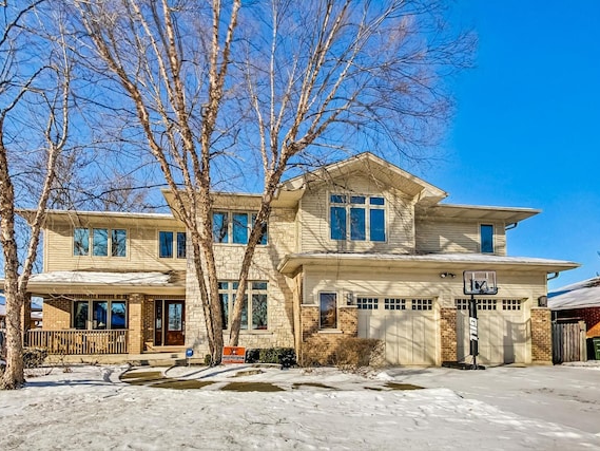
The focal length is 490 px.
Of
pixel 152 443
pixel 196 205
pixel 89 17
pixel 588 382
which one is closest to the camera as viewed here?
pixel 152 443

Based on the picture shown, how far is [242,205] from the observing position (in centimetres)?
1718

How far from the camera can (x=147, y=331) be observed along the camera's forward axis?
19.0 meters

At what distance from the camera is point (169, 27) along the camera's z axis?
1190 cm

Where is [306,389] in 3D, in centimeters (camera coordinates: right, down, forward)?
(12, 312, 940)

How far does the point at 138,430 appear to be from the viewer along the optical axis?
5.88 meters

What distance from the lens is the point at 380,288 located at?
51.0 ft

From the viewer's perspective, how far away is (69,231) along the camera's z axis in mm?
18783

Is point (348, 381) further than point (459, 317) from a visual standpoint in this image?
No

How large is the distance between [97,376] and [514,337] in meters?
12.8

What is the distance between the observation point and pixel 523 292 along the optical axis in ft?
53.9

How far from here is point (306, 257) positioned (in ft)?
47.6

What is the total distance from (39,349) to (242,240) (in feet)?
23.9

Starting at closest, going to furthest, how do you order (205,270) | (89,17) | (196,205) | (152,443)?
(152,443) → (89,17) → (196,205) → (205,270)

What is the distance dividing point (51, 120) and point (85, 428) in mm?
7142

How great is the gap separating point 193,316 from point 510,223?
12276 mm

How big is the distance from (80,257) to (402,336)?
12222mm

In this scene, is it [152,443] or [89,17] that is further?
[89,17]

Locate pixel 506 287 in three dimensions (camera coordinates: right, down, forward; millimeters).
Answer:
(6824, 2056, 16379)

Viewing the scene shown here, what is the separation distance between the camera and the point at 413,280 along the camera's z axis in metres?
15.8

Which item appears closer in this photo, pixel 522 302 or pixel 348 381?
pixel 348 381

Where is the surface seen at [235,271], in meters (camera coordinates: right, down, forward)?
(-2.22, 1.60, 16.92)

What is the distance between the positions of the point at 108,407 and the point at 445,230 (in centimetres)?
1412
